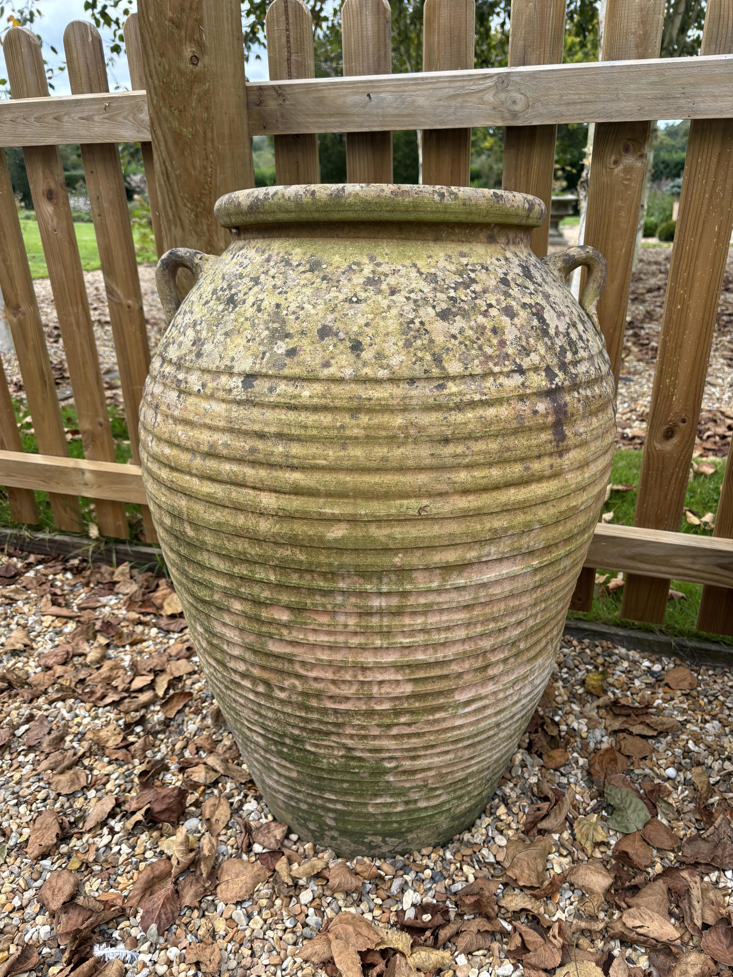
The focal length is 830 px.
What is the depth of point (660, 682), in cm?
146.5
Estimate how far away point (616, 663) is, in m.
1.513
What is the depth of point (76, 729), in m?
1.377
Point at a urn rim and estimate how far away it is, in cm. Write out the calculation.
Position in the image: (378, 204)
Endpoints: (217, 204), (545, 207)
Size in pixels = sqrt((545 - 217)^2 + (207 - 204)^2) = 328 px
Real size ≈ 34.5 cm
Depth = focal length * real size / size in pixels = 830 * 34.5 / 328 = 87.3 cm
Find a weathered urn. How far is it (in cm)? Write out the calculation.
Position in the image: (375, 492)
Endpoints: (370, 849), (380, 185)
Size in pixels = sqrt((380 - 370)^2 + (849 - 185)^2) = 664 px
Real size ≈ 70.7 cm
Depth = focal length * real size / size in pixels = 830 * 70.7 / 664 = 88.4 cm
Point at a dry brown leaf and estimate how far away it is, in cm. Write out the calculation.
Position in the image: (650, 924)
Endpoints: (623, 912), (680, 937)
Size in pixels = sqrt((680 - 623)^2 + (937 - 912)^2) = 62 px
Real size ≈ 7.8 cm
Depth = focal length * real size / size in pixels = 830 * 7.8 / 62 = 104.4 cm
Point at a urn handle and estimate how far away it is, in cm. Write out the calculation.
Position in the image: (591, 283)
Endpoints: (568, 248), (599, 330)
Size in pixels = sqrt((599 - 568)^2 + (330 - 248)^2) = 88 px
Real size ≈ 10.9 cm
Depth = focal length * real size / size in pixels = 830 * 10.9 / 88 = 102.8 cm
